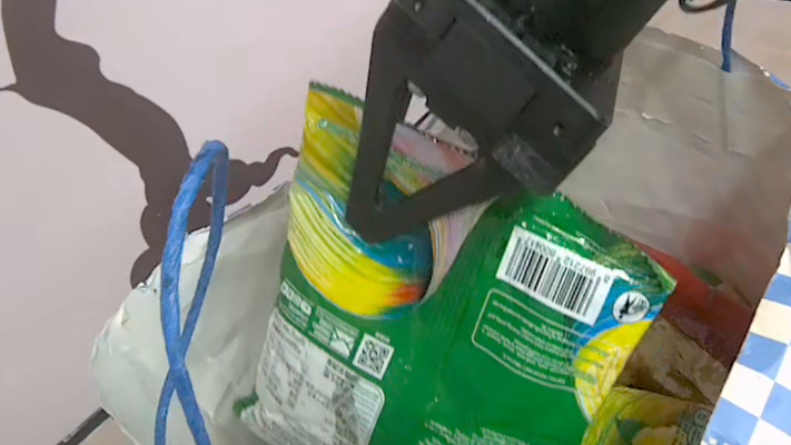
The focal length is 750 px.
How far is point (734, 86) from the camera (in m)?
0.31
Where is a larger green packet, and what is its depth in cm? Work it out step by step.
Pixel: (432, 384)
Opposite edges: (283, 266), (586, 427)
Size in the image = sqrt((586 - 283)^2 + (427 - 266)^2) = 343 px
True size ≈ 12.3 cm
Depth = focal length * true size / size in the image = 750 * 12.3 / 343 = 26.9 cm
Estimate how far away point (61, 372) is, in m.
0.66
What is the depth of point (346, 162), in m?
0.26
